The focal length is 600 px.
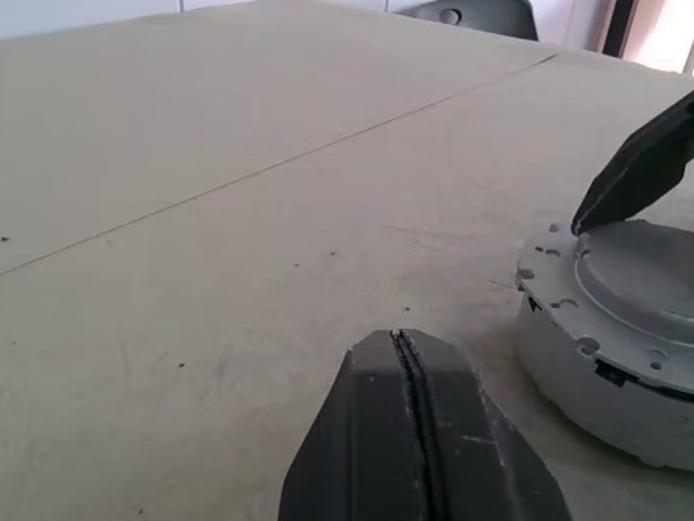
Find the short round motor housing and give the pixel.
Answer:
(642, 410)

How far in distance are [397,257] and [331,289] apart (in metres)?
0.039

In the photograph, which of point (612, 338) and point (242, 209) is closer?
point (612, 338)

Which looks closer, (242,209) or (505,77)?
(242,209)

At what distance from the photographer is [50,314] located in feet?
0.686

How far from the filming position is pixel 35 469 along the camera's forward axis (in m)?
0.153

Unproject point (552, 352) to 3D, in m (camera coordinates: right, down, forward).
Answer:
(0.063, 0.028, 0.179)

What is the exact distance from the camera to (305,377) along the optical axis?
189mm

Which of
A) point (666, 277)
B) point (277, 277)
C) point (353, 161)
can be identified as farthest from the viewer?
point (353, 161)

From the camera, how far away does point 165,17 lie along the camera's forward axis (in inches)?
25.53

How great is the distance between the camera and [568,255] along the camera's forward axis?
204mm

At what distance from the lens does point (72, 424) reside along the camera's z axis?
167mm

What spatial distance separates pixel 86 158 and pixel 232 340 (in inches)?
7.09

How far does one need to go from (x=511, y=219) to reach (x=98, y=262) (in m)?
0.192

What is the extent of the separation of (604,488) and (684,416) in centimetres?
2.9

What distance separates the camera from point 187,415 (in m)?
0.173

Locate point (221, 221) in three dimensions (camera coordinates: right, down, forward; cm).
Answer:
(-5.8, -1.8, 27.4)

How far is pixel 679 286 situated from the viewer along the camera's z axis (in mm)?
178
